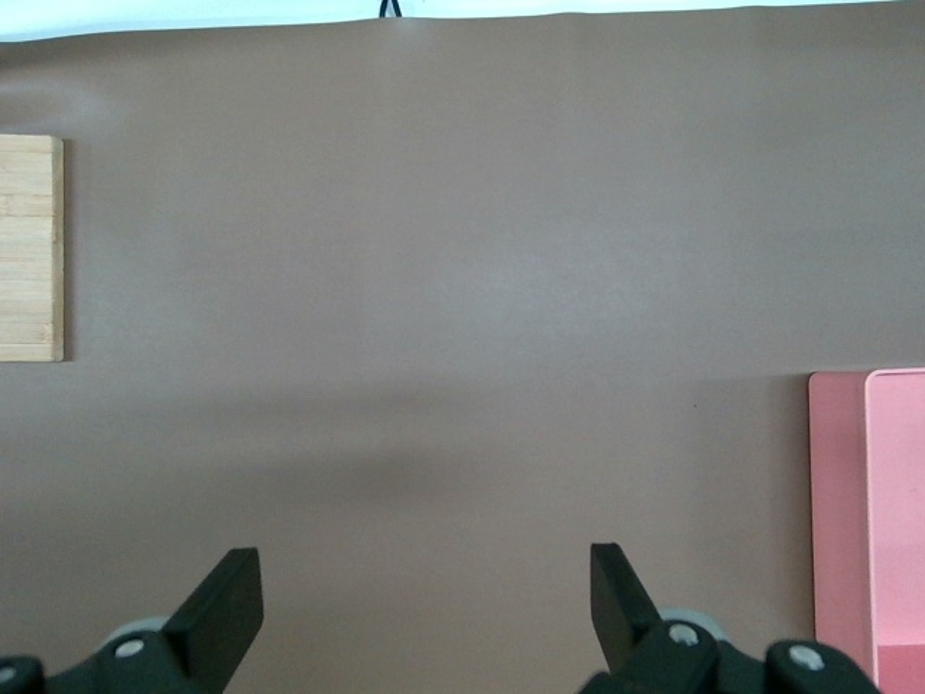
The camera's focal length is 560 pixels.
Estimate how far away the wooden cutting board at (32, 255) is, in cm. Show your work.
Real span ≈ 23.8 cm
Edges: (32, 135), (32, 360)
Span in the image = 360 − 135 = 225 px
Depth = focal length × real span / span in the image = 560 × 23.8 / 225 = 59.2 cm
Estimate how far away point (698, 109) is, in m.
0.593
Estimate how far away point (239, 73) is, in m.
0.598
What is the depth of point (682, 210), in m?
0.595
